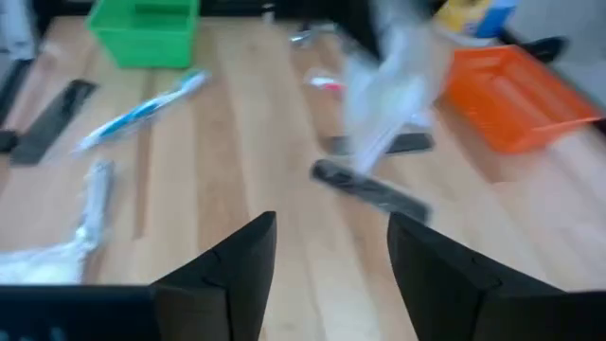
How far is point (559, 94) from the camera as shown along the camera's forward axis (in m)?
0.388

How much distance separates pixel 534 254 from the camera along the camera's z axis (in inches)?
11.84

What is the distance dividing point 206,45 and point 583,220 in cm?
51.7

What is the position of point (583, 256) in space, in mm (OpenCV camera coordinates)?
(281, 84, 306)

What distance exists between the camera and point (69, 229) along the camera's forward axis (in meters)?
0.257

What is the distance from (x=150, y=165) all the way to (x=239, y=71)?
182 mm

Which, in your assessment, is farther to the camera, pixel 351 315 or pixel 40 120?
pixel 40 120

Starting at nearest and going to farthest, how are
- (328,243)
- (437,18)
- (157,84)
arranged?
1. (328,243)
2. (157,84)
3. (437,18)

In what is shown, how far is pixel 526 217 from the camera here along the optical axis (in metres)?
0.327

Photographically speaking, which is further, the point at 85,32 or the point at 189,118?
the point at 85,32

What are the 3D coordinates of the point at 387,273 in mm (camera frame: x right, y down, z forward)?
(74, 89, 271)

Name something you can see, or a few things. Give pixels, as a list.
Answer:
- blurred packet (393, 80)

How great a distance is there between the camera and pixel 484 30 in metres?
0.513

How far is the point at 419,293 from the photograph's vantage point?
8.1 cm

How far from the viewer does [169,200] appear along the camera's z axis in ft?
0.944

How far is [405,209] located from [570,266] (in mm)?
166

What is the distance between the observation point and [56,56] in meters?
0.389

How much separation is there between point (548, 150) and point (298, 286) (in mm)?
376
